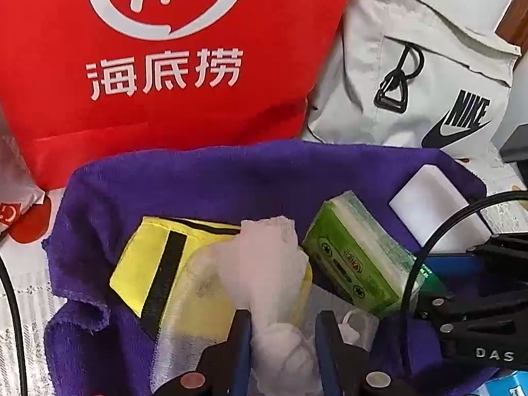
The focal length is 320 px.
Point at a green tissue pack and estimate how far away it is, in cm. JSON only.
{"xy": [370, 268], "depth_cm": 17.0}
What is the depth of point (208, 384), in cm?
7.5
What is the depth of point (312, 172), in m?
0.248
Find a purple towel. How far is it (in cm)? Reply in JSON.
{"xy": [97, 350], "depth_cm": 13.4}
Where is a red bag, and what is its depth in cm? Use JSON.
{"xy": [138, 17], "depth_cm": 12.4}
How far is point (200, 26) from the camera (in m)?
0.144
